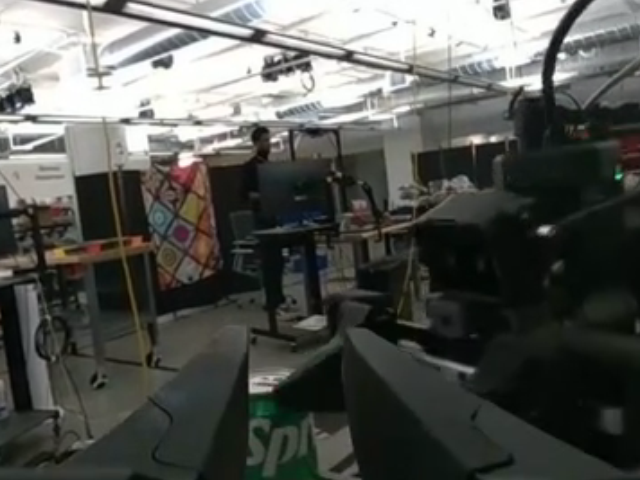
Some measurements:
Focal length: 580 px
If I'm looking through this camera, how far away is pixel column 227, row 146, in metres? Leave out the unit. 5.98
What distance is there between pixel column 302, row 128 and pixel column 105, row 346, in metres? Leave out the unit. 2.76
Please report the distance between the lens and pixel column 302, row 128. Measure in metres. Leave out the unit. 5.69
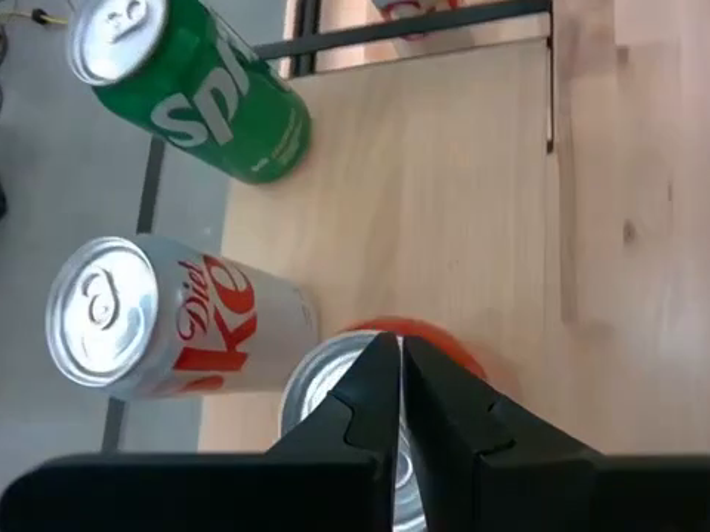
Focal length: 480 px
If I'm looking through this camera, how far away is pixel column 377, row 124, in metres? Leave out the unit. 0.28
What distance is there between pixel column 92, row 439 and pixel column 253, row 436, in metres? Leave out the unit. 1.63
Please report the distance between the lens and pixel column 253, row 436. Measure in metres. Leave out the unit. 0.27
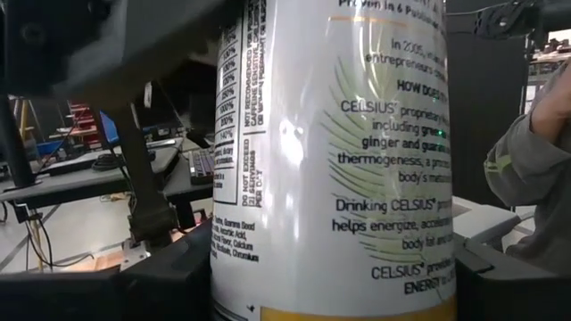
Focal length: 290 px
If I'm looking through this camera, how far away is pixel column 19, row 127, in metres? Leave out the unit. 0.85
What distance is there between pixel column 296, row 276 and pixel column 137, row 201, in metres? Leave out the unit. 0.56
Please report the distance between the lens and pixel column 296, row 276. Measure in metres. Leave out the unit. 0.05
